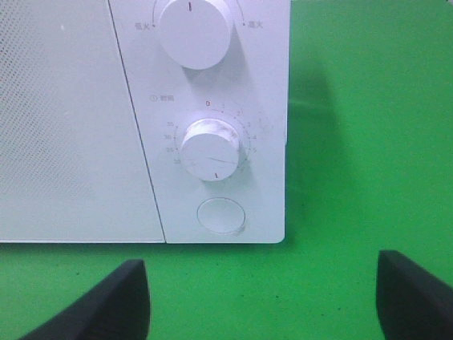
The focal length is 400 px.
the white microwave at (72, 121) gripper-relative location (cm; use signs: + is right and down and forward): -11, -1, 15
